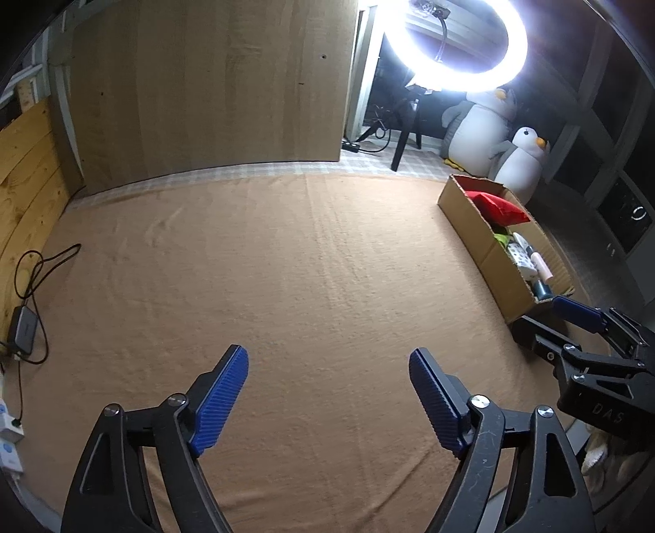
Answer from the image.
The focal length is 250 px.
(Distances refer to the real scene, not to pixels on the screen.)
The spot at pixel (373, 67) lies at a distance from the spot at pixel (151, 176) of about 501 millimetres.
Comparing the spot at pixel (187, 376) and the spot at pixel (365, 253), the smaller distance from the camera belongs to the spot at pixel (187, 376).
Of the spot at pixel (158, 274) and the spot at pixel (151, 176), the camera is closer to the spot at pixel (158, 274).
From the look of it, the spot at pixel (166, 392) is 190 millimetres from the camera.
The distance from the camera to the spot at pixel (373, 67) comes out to 383 millimetres.
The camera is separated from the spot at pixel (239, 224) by 325 millimetres.
